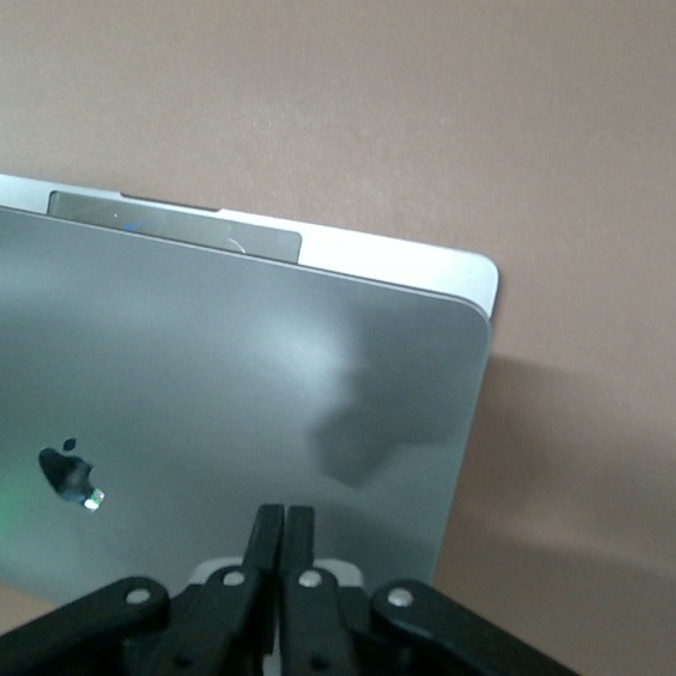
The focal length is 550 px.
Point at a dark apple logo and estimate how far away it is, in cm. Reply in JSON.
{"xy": [66, 465], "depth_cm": 17.3}
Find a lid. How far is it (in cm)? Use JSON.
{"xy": [179, 365], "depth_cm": 16.1}
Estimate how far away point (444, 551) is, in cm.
23.5
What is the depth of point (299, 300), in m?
0.151
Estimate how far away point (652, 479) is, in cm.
21.3
